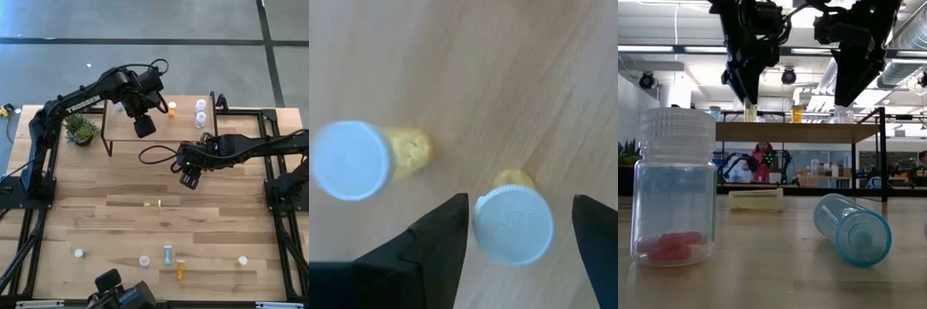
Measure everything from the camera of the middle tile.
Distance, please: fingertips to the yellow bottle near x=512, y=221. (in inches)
Roughly 0.8 in.
